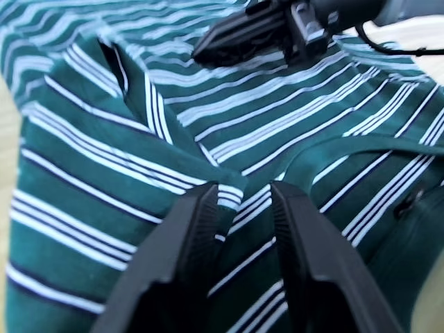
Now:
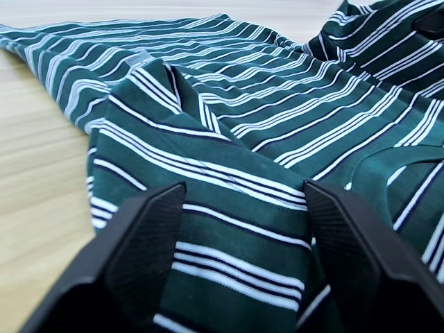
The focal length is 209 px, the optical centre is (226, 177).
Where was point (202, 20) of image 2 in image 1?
out of view
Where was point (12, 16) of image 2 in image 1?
out of view
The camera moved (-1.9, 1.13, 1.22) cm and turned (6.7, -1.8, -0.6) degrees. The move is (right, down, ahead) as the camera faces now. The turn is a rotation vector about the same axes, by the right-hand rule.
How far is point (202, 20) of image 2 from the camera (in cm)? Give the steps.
Match in image 1: out of view, so can't triangulate
Estimated depth ≈ 30.9 cm
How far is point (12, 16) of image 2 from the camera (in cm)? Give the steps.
Match in image 1: out of view, so can't triangulate
Estimated depth ≈ 23.6 cm
